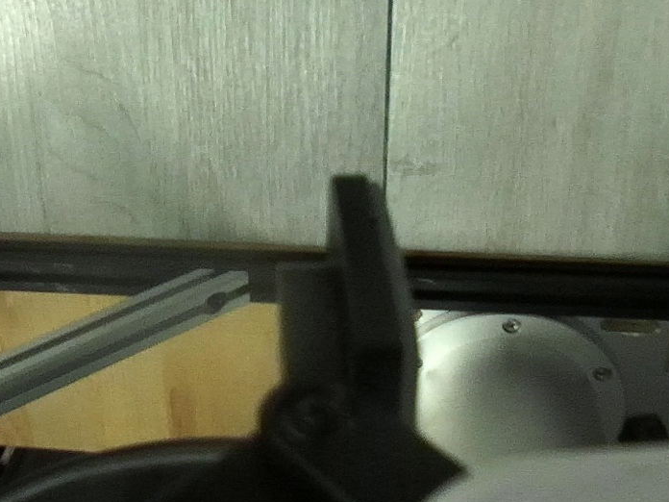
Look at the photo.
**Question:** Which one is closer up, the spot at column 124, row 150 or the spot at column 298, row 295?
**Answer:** spot at column 298, row 295

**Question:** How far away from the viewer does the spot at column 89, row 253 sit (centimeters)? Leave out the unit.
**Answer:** 54.5

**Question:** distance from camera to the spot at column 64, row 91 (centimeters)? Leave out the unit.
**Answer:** 50.1

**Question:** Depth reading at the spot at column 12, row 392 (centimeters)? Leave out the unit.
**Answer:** 46.3

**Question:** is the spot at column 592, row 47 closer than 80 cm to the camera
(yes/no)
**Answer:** Yes

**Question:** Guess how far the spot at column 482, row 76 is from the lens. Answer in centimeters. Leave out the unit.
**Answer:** 48.1

